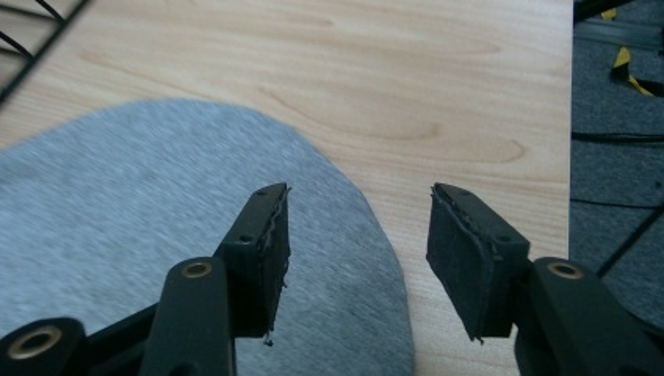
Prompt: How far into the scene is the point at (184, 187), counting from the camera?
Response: ~163mm

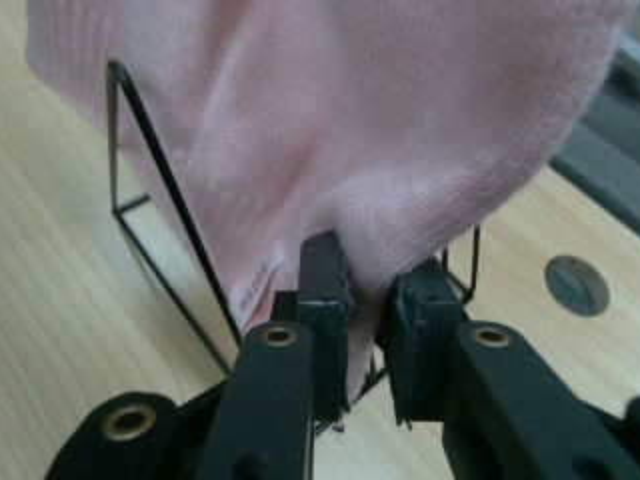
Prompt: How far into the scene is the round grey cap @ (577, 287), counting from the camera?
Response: ~312mm

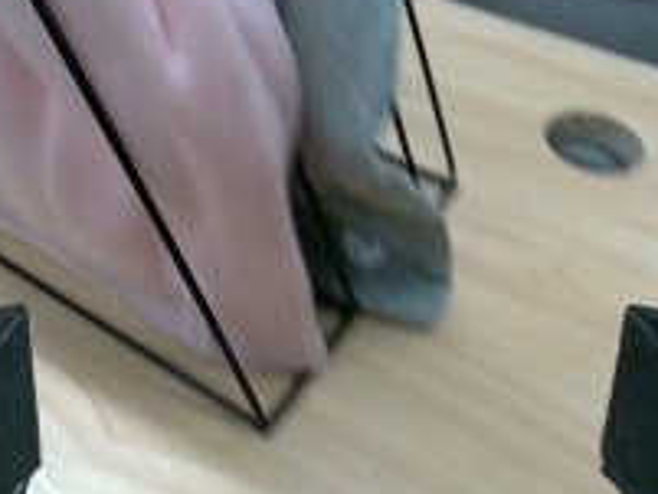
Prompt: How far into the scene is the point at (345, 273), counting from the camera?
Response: ~283mm

